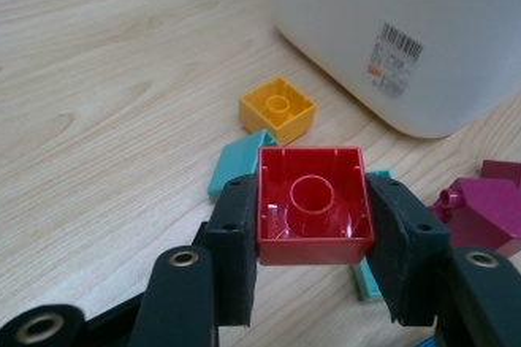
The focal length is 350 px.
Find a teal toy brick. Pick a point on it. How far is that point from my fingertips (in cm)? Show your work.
Where the fingertips would meet: at (306, 207), depth ≈ 11.4 cm
Teal toy brick: at (238, 159), depth ≈ 16.5 cm
Ahead = object depth − fingertip depth = 16.5 − 11.4 = 5.1 cm
Right of the fingertips ≈ -2.8 cm
Down from the fingertips ≈ -2.0 cm
Total distance = √(ahead² + right² + down²) = √(5.1² + (-2.8)² + (-2.0)²) = 6.2 cm
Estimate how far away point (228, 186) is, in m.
0.098
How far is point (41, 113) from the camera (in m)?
0.198
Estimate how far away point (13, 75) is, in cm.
21.3
